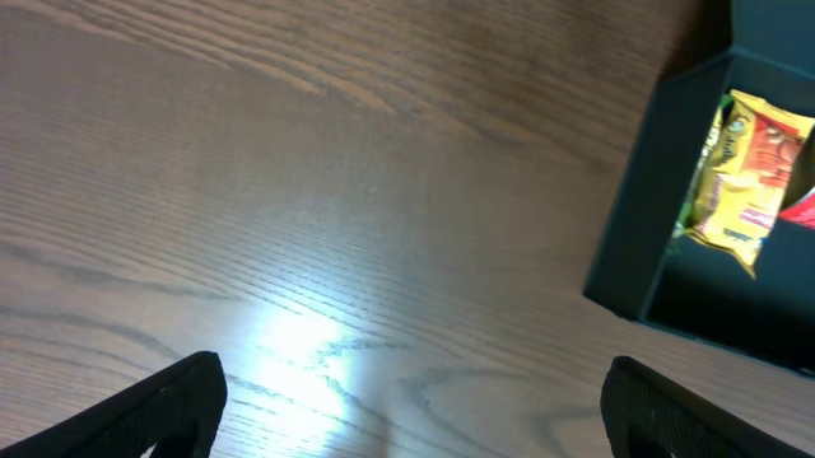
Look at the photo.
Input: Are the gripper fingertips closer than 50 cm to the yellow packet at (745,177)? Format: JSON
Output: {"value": true}
